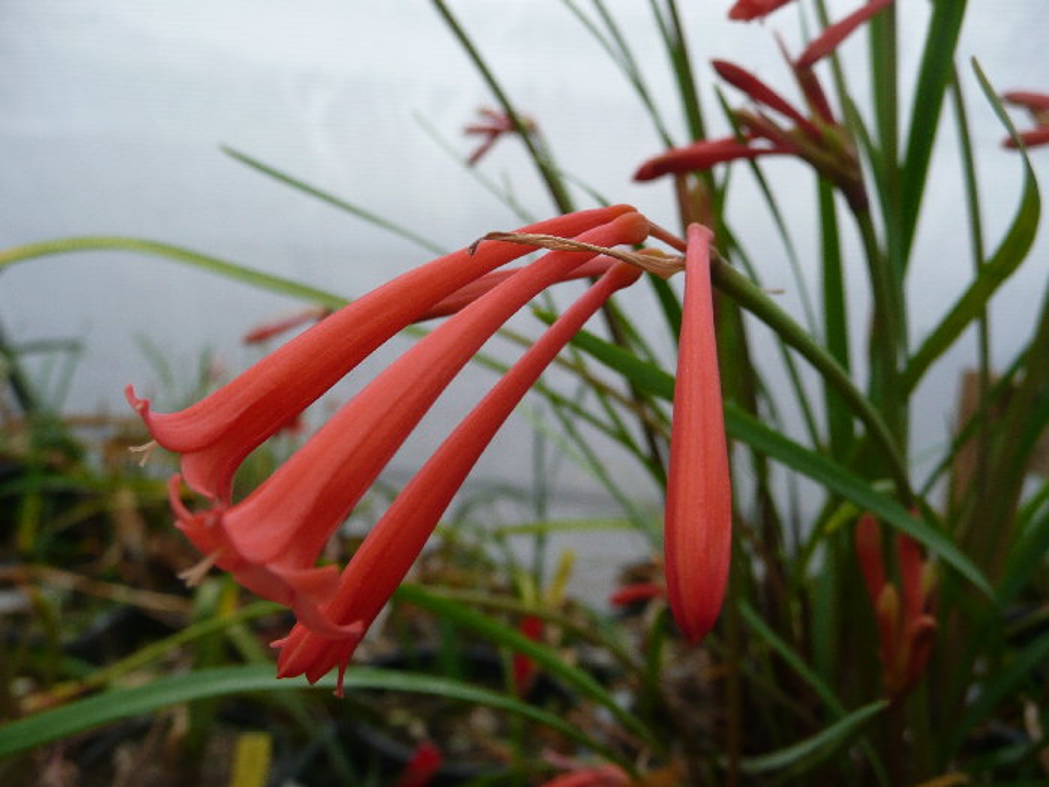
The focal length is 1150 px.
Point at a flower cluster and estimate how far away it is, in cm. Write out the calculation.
Pixel: (393, 412)
Endpoints: (177, 520), (712, 336)
Apparent size = √((712 - 177)² + (520 - 336)²) = 566 px
Physical size ≈ 6.4 cm
Distance from the camera = focal length × physical size / apparent size = 1150 × 6.4 / 566 = 13.0 cm
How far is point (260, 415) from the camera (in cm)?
13.1
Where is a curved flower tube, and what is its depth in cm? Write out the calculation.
Pixel: (321, 359)
Endpoints: (168, 448), (627, 206)
Apparent size = √((627 - 168)² + (448 - 206)²) = 519 px
Physical size ≈ 6.0 cm
Distance from the camera = focal length × physical size / apparent size = 1150 × 6.0 / 519 = 13.3 cm
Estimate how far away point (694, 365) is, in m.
0.13
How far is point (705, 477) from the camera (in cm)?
12.2
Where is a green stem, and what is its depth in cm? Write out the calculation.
Pixel: (818, 360)
Endpoints: (720, 258), (911, 501)
Apparent size = √((911 - 720)² + (501 - 258)²) = 309 px
Physical size ≈ 4.1 cm
Distance from the camera = focal length × physical size / apparent size = 1150 × 4.1 / 309 = 15.3 cm
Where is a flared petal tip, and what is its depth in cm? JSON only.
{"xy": [318, 652], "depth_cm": 13.0}
